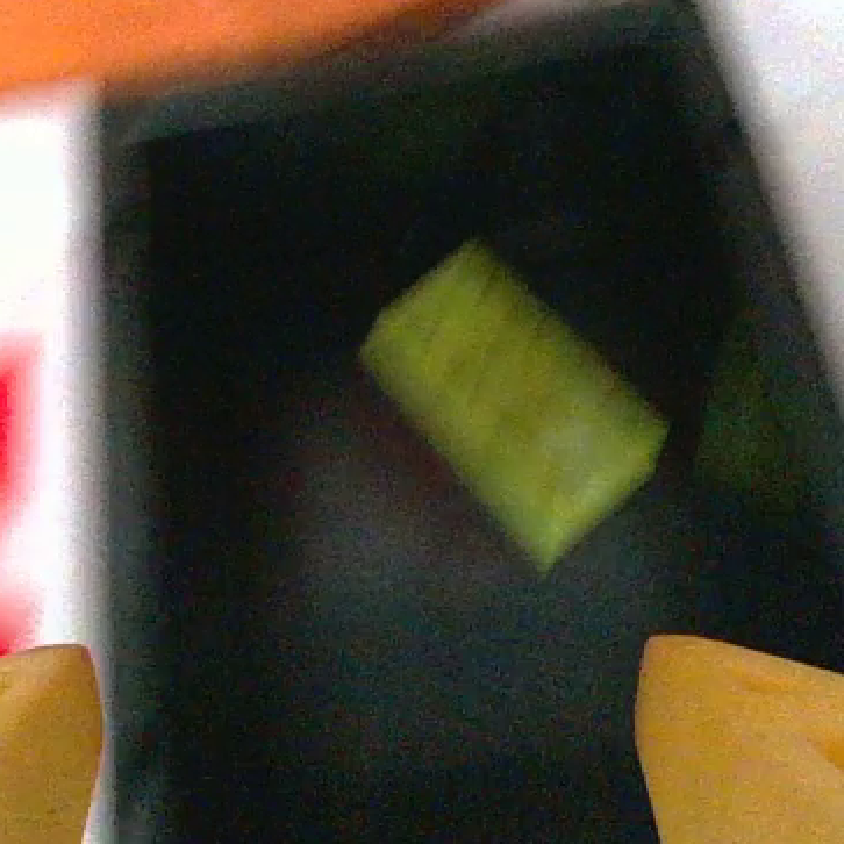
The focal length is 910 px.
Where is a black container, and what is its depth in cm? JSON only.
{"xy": [363, 707], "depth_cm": 19.9}
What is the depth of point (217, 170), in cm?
19.0
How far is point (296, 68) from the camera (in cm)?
17.2
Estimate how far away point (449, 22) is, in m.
0.269
